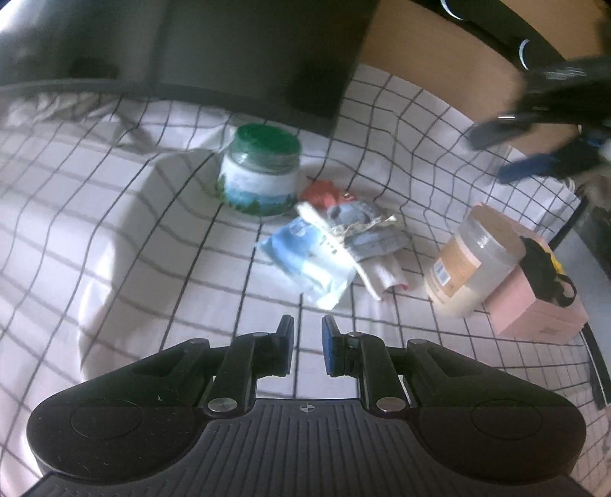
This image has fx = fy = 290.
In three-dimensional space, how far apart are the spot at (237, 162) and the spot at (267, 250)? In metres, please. 0.084 metres
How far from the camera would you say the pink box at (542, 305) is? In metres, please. 0.238 metres
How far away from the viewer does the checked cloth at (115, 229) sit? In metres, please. 0.178 metres
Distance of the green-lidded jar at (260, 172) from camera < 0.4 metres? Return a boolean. true
